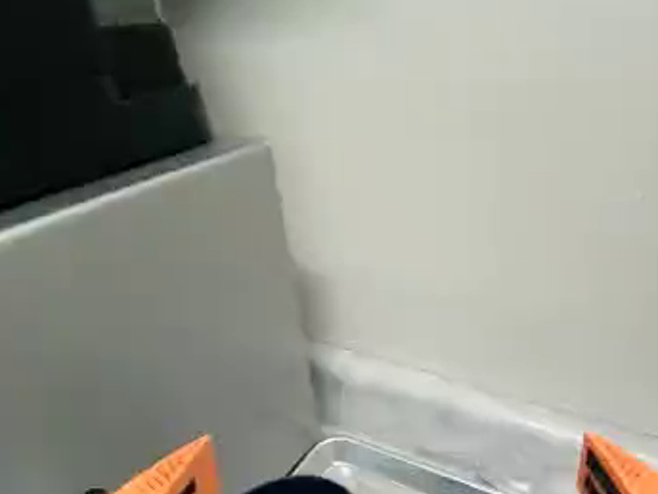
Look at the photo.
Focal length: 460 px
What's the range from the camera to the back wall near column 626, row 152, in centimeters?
Estimated at 28.0 cm.
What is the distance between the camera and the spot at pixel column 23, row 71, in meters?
Looks like 0.247 m.
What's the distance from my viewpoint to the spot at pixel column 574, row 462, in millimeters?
Approximately 344 mm.
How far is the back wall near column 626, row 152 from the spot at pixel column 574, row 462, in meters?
About 0.252 m, straight-line.
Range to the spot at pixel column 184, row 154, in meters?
I'd say 0.312 m.
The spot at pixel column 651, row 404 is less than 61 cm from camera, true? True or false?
true
